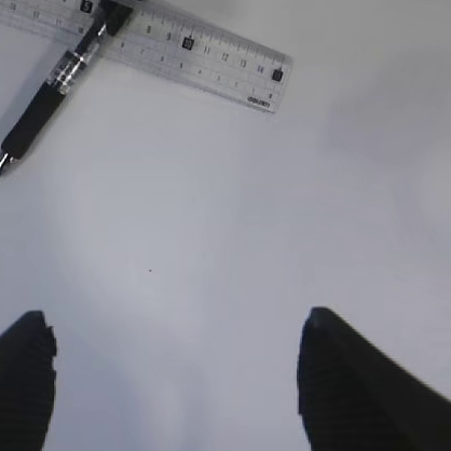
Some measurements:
1. Which vertical rule-of-thirds line is the pen at x=110, y=15 nearer to: left or right?
left
2. Would the pen at x=110, y=15 be cut away before the middle if you cropped the photo bit by bit from its left side?
yes
